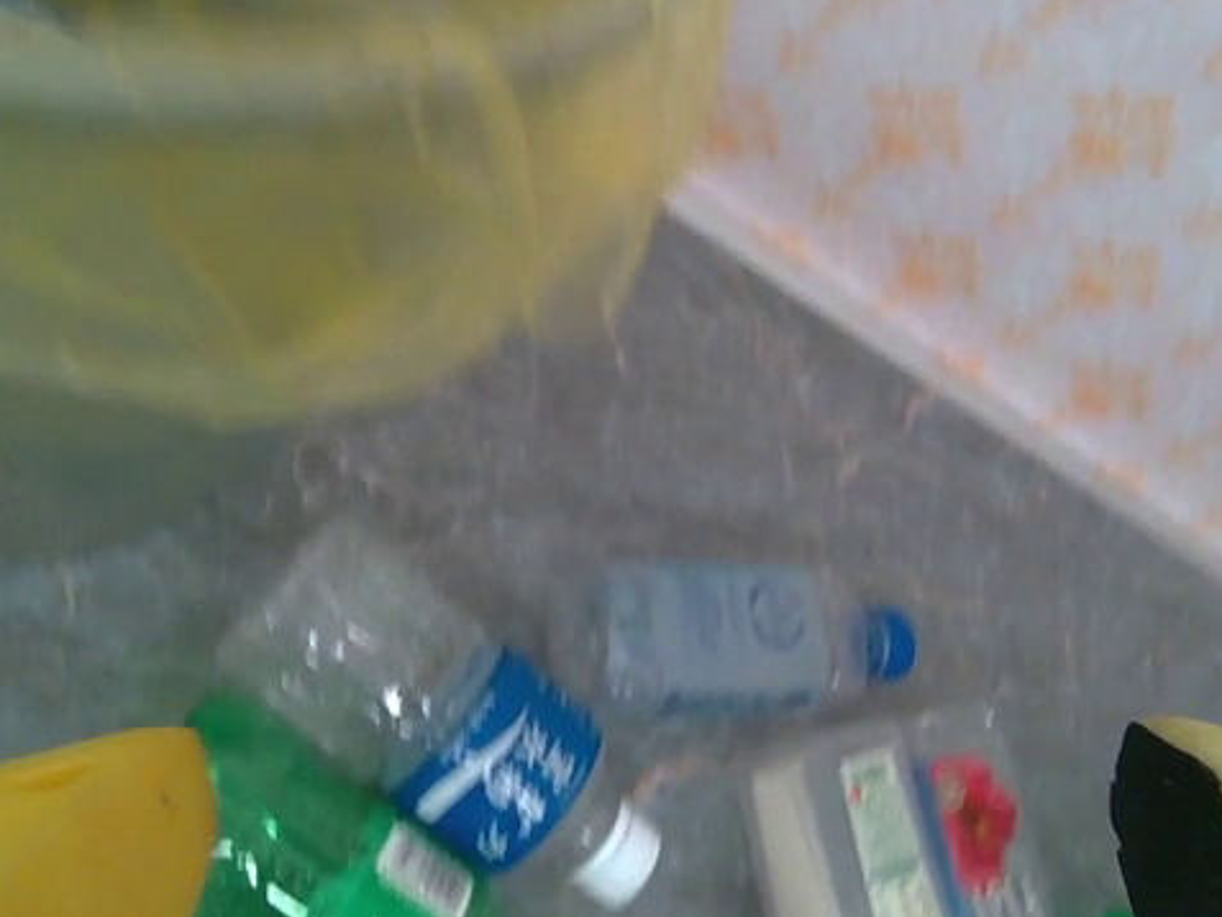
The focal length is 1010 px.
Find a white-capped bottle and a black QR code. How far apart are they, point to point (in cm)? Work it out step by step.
White-capped bottle: at (390, 680), depth ≈ 31.1 cm
Black QR code: at (413, 867), depth ≈ 29.5 cm
Gap in the image plane ≈ 5.2 cm
Depth gap = 31.1 − 29.5 = 1.6 cm
Distance = √(gap in the image plane² + depth gap²) = √(5.2² + 1.6²) = 5.4 cm
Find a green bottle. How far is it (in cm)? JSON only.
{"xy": [334, 900], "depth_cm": 27.9}
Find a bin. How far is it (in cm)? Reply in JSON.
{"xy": [362, 116], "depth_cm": 12.0}
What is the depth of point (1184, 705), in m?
0.589
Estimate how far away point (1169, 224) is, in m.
0.508
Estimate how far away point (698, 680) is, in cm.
37.0
